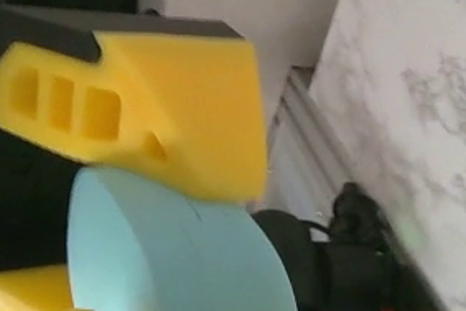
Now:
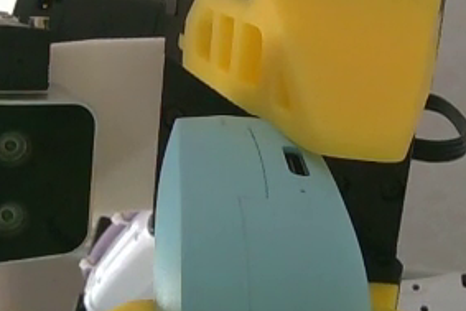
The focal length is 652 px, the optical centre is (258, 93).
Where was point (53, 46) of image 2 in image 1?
moved
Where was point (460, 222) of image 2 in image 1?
hidden
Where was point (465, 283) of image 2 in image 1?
hidden
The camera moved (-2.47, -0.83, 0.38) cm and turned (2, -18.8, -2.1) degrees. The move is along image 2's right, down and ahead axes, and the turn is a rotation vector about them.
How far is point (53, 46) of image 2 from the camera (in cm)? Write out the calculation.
Match in image 1: it moved, so can't triangulate
Estimated depth ≈ 17.4 cm
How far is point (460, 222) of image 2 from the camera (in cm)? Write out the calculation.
Match in image 1: hidden, so can't triangulate
Estimated depth ≈ 83.8 cm
